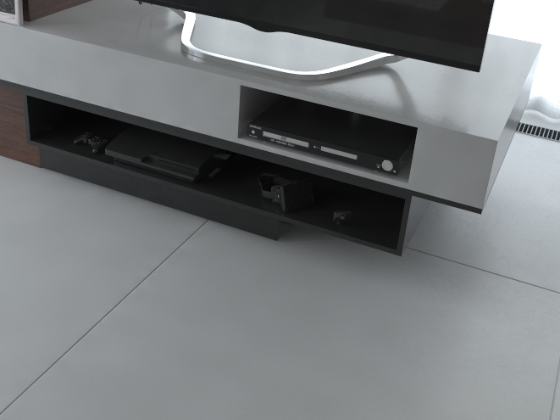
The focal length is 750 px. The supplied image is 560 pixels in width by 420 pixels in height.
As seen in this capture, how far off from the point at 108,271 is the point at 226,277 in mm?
318

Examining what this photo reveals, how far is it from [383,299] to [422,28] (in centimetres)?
72

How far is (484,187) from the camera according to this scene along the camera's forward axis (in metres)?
1.81

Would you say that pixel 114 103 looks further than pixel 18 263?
Yes

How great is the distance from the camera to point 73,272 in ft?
6.65

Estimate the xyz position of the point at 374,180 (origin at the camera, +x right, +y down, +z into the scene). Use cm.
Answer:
(25, -8, 193)

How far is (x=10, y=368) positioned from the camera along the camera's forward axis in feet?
5.61

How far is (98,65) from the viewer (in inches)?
84.1

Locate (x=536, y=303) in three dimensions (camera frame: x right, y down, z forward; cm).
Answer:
(70, 25, 206)

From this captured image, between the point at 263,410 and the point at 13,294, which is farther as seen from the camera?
the point at 13,294

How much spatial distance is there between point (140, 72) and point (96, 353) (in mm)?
785

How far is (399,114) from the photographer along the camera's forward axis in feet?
6.04

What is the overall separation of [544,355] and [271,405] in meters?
0.71

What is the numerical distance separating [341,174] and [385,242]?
0.74ft

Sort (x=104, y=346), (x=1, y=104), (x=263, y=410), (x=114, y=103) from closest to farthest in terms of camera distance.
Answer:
(x=263, y=410) → (x=104, y=346) → (x=114, y=103) → (x=1, y=104)

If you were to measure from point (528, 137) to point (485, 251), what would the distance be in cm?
95

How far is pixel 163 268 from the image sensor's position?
207cm

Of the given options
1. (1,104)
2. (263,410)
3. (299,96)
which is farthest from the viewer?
(1,104)

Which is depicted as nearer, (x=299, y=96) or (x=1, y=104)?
(x=299, y=96)

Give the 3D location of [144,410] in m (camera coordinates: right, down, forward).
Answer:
(-0.29, 0.43, 1.63)

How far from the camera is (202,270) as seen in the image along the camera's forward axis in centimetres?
208

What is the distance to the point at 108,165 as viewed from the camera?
7.52ft

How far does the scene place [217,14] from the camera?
213 cm
